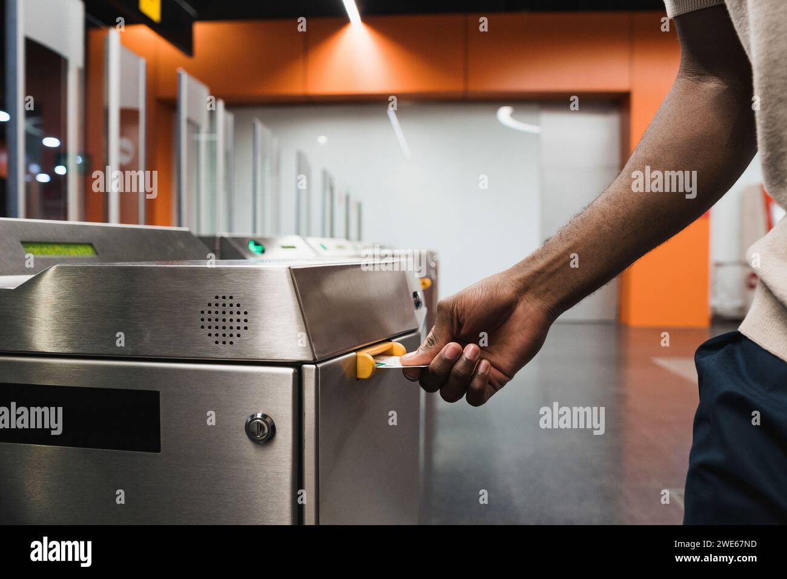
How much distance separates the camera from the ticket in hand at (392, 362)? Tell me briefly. The estimated depth of the ticket in hand at (392, 362) from the camera is 79.1 cm.
